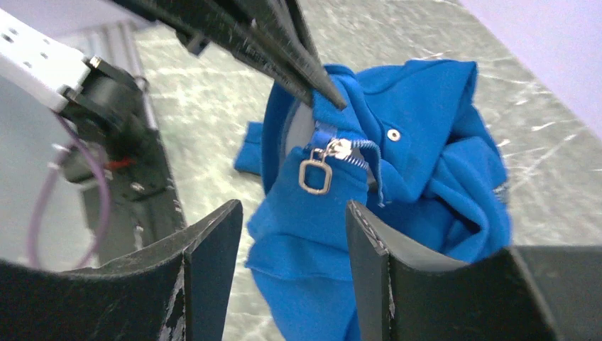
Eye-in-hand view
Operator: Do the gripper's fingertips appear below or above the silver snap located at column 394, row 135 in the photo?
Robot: Below
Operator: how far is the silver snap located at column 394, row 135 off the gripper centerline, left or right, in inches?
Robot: right: 3.9
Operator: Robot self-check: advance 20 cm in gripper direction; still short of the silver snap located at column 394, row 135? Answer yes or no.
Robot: No
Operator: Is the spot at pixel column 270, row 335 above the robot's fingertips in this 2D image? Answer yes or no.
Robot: No
